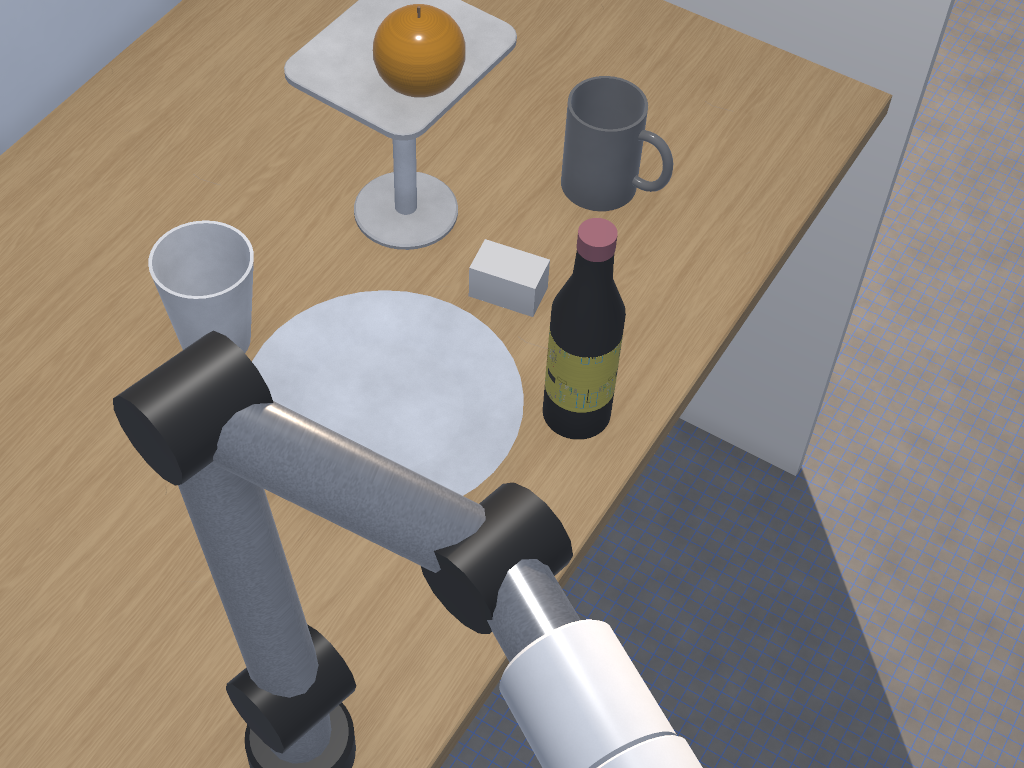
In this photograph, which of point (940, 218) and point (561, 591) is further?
point (940, 218)

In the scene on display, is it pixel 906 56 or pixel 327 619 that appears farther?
pixel 906 56

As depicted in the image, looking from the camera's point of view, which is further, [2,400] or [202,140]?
[202,140]

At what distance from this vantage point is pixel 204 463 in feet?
2.842

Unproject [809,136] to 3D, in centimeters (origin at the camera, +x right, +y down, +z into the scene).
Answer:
(30.2, -25.1, 158.7)

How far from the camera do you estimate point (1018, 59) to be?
2920 mm

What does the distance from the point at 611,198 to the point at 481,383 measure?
0.252 m

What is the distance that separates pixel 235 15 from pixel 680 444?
101.1 cm

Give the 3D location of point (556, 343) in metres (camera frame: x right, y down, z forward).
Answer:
(0.036, -0.033, 1.266)

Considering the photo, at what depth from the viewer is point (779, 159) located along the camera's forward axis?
156.6cm

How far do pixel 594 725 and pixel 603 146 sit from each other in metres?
0.747

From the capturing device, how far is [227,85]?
1.601 m

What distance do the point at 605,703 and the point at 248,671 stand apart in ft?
1.057

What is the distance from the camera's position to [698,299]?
1.451 meters

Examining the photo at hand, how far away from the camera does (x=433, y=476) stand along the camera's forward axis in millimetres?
1310

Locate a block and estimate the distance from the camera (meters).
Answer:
[508,278], 1.406 meters

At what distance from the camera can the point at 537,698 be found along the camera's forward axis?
83.2 cm

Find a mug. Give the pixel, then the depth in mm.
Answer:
(608,153), 1452 mm

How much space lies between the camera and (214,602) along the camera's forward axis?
4.078ft
